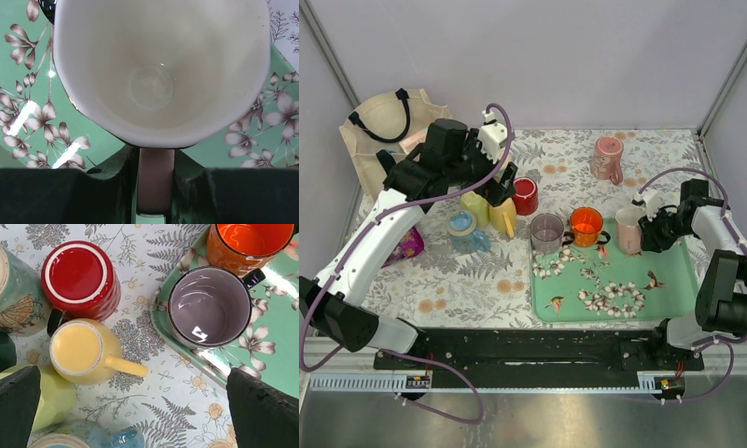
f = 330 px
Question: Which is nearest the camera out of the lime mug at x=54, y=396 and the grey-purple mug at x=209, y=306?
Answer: The lime mug.

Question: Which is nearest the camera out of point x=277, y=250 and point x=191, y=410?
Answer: Point x=277, y=250.

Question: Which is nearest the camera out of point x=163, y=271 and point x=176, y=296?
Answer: Point x=176, y=296.

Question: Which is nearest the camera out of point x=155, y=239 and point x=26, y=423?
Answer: Point x=26, y=423.

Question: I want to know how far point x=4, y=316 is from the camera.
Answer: 34.1 cm.

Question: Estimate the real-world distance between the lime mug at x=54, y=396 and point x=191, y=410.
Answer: 18.0 cm.

